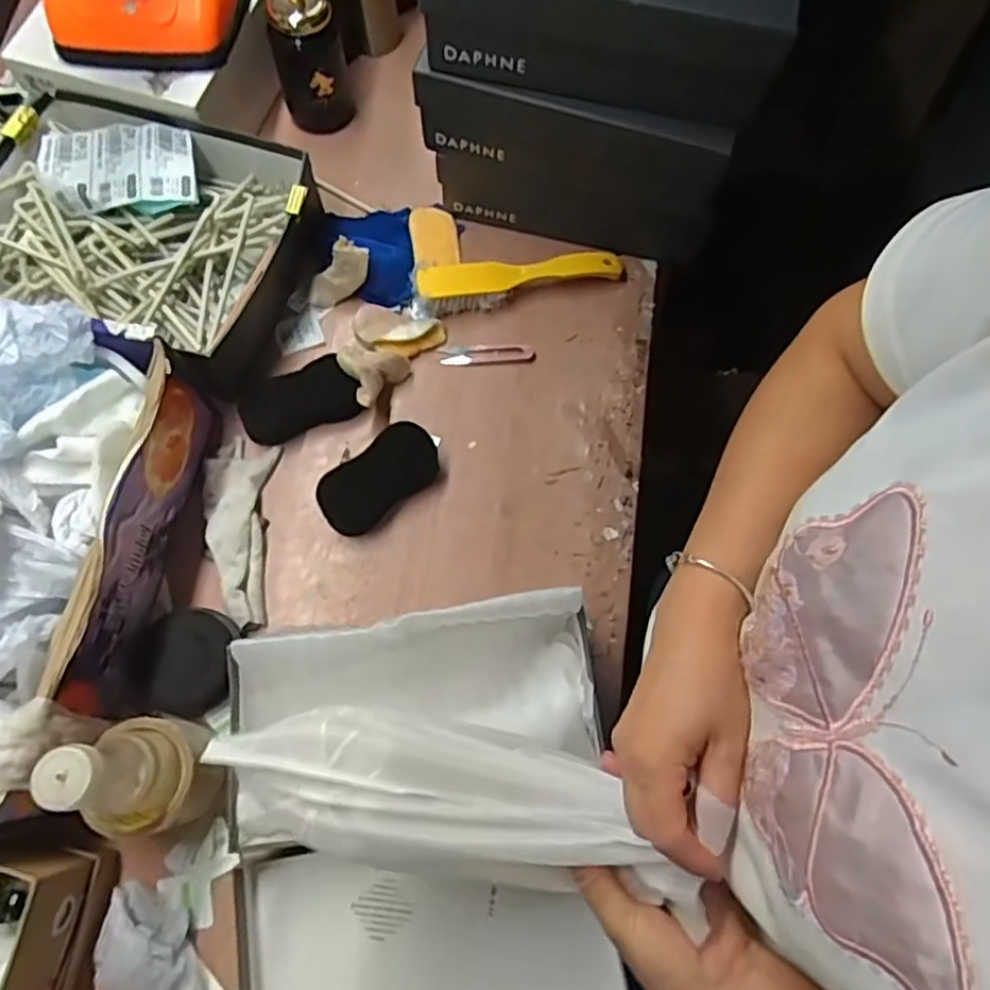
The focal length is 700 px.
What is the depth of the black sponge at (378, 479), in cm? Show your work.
Edges: (326, 520), (433, 438)
Physical size across the view ≈ 13.5 cm
Size in the image = sqrt((433 - 326)^2 + (520 - 438)^2) = 135 px
Distance from the camera = focal length * physical size / size in the image = 700 * 13.5 / 135 = 70.0 cm
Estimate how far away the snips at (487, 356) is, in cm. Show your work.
Edges: (440, 357), (535, 353)
Physical size across the view ≈ 10.3 cm
Size in the image = sqrt((535 - 440)^2 + (357 - 353)^2) = 95 px
Distance from the camera = focal length * physical size / size in the image = 700 * 10.3 / 95 = 75.9 cm
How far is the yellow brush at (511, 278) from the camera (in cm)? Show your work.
Edges: (415, 295), (623, 260)
Physical size across the view ≈ 23.0 cm
Size in the image = sqrt((623 - 415)^2 + (295 - 260)^2) = 211 px
Distance from the camera = focal length * physical size / size in the image = 700 * 23.0 / 211 = 76.3 cm
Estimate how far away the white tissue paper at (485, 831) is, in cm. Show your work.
Edges: (203, 761), (696, 878)
Physical size across the view ≈ 29.8 cm
Size in the image = sqrt((696 - 203)^2 + (878 - 761)^2) = 507 px
Distance from the camera = focal length * physical size / size in the image = 700 * 29.8 / 507 = 41.1 cm
